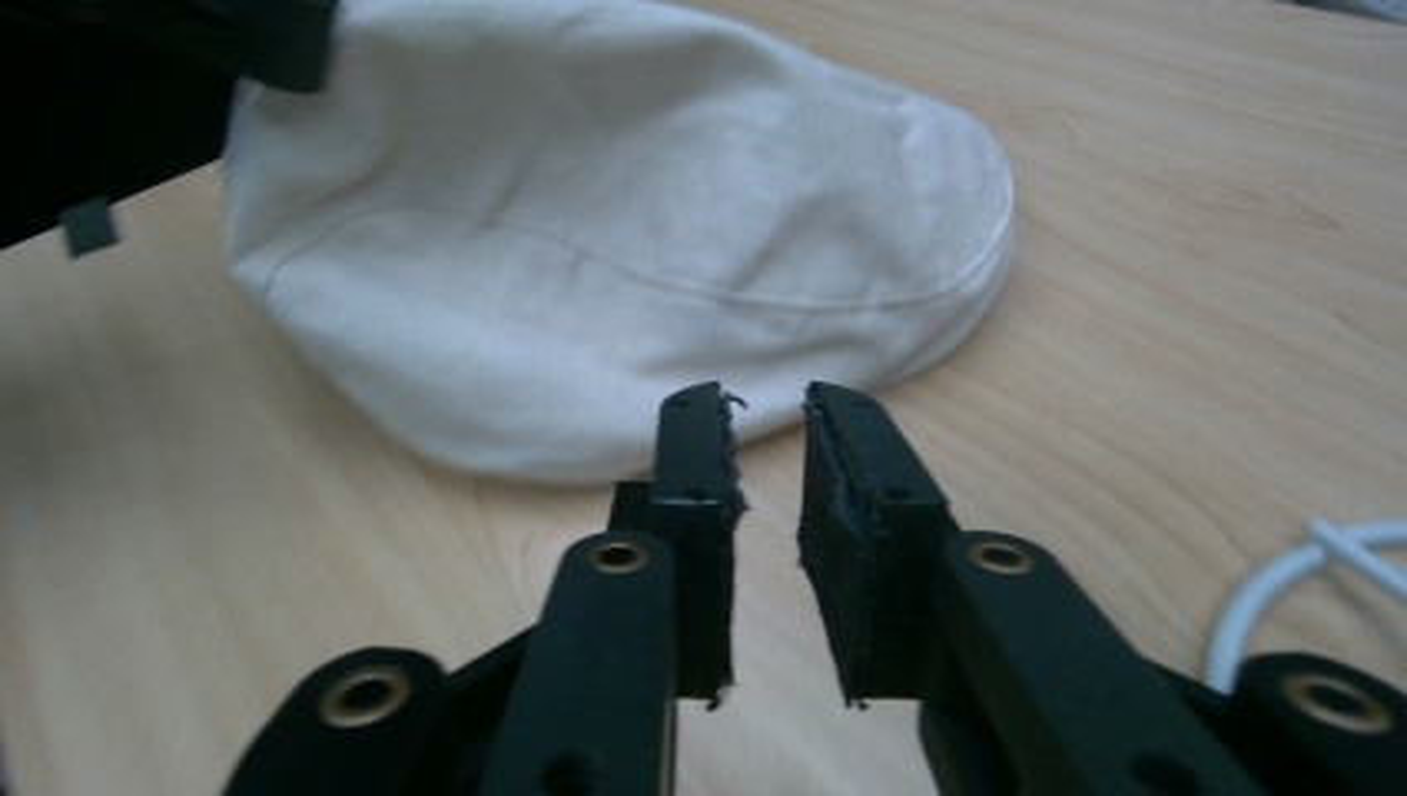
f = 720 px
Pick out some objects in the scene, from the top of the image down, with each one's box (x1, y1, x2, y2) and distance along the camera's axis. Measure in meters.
- white fabric cap: [226, 0, 1012, 484], 0.203 m
- white cable: [1205, 521, 1407, 693], 0.170 m

